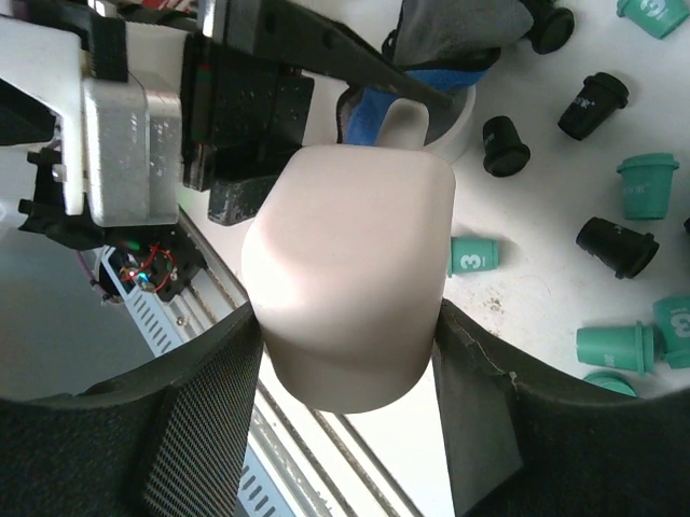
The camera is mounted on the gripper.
Suppose the image is rotated so its right edge becomes the top edge. Would the smooth off-white block at (x=348, y=239) be above or below the green cup at (x=615, y=347)?
=> below
If the smooth off-white block at (x=348, y=239) and the green cup at (x=615, y=347) were packed in a box in reverse order from how the photo shows them, which side would the green cup at (x=615, y=347) be on, right or left?
=> left
If a second camera were placed far out along the first camera's view direction, facing back at it, which object would it see as closer, the green cup at (x=615, y=347) or the smooth off-white block at (x=348, y=239)?
=> the green cup
Would the smooth off-white block at (x=348, y=239) need a longer hook than the green cup at (x=615, y=347) to pull it in to the camera?
=> no
